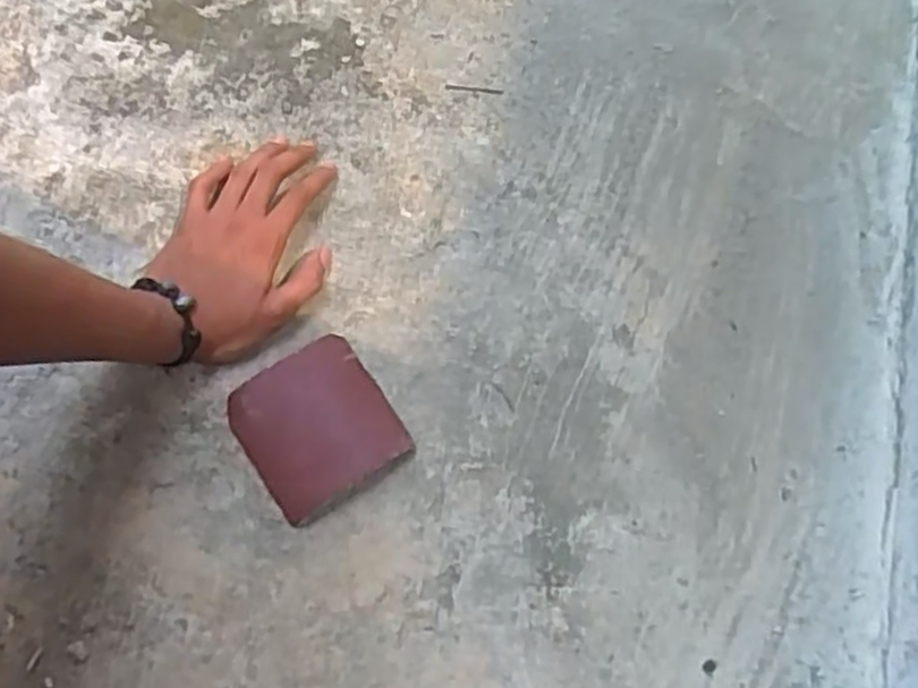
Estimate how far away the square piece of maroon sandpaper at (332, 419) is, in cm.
56.7
